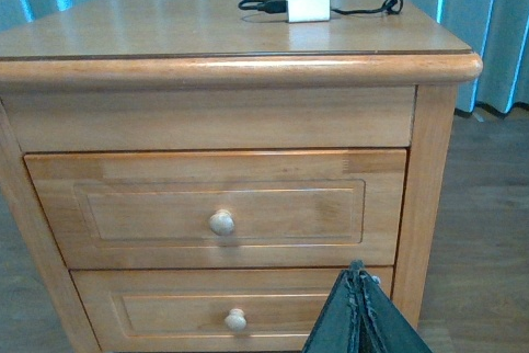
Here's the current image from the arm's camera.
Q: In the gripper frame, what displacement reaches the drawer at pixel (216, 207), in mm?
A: Move the gripper 103 mm left, 178 mm down and 301 mm forward.
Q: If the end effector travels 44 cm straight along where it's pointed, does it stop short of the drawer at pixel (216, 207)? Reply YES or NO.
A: NO.
